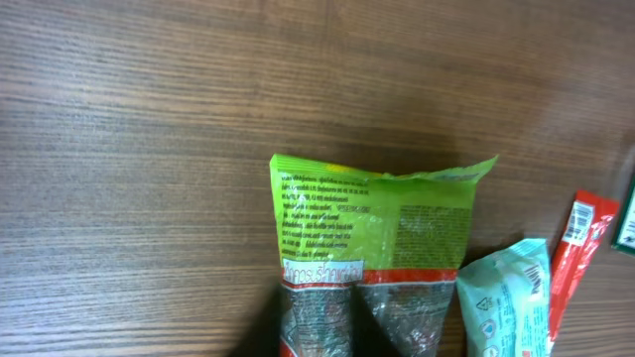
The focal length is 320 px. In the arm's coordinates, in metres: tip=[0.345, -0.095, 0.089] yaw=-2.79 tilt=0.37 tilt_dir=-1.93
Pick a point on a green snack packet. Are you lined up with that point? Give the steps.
Green snack packet: pixel (373, 227)
Where the gripper would land: (280, 218)
Error right in the picture ≈ 0.052 m
Error up in the picture ≈ -0.009 m
Picture right, in the arm's axes = (cos(yaw), sin(yaw)) = (cos(-2.79), sin(-2.79)) = (-0.939, -0.344)
Picture up, in the arm's axes = (-sin(yaw), cos(yaw)) = (0.344, -0.939)
Move = error right · picture right + error up · picture up = 0.052 · (-0.939, -0.344) + (-0.009) · (0.344, -0.939) = (-0.052, -0.009) m
Goal = tip + move = (0.345, -0.095) + (-0.052, -0.009) = (0.293, -0.104) m
Length of the move = √((-0.052)² + (-0.009)²) = 0.053 m
Lined up (within 0.02 m)? 0.053 ≥ 0.02, so no
